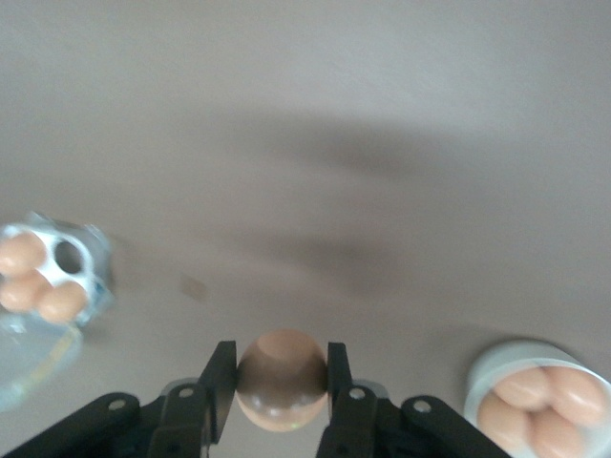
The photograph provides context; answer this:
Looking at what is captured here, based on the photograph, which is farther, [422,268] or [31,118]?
[31,118]

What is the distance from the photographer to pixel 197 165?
1.151ft

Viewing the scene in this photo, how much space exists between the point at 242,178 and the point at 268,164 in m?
0.03

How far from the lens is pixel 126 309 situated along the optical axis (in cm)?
41.9

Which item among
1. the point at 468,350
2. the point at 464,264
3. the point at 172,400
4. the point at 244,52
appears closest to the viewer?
the point at 172,400

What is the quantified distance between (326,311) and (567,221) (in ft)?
0.75

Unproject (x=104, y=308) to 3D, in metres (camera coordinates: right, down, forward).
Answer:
(-0.236, 0.091, 0.425)

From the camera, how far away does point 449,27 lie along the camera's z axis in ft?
0.92

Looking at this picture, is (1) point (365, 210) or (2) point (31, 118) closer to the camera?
(1) point (365, 210)

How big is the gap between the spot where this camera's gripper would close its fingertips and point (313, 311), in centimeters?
21.5

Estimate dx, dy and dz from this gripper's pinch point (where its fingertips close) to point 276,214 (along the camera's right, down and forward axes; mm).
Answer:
(-19, -75, 188)

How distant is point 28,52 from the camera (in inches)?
13.63

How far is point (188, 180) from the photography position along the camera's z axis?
35.7 cm

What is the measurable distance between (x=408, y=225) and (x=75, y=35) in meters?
0.35

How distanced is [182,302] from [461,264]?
0.947 feet

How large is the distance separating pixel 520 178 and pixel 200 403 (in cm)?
30.0

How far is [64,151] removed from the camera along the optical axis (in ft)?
1.22

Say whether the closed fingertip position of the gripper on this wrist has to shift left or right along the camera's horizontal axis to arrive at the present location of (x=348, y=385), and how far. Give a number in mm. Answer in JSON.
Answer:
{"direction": "right", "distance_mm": 24}

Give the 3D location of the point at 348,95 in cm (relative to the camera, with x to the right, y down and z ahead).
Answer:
(3.4, -11.3, 30.8)

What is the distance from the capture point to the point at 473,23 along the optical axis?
27.7cm

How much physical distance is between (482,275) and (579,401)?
12.6cm

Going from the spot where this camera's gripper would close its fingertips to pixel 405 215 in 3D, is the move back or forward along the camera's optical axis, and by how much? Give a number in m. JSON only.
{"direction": "forward", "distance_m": 0.167}

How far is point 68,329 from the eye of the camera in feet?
1.29

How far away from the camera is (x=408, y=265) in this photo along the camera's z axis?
344mm

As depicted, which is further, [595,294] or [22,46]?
[22,46]

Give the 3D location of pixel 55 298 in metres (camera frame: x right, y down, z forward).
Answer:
(-0.252, 0.068, 0.366)

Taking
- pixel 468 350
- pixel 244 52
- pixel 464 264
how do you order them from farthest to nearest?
pixel 468 350 > pixel 464 264 > pixel 244 52
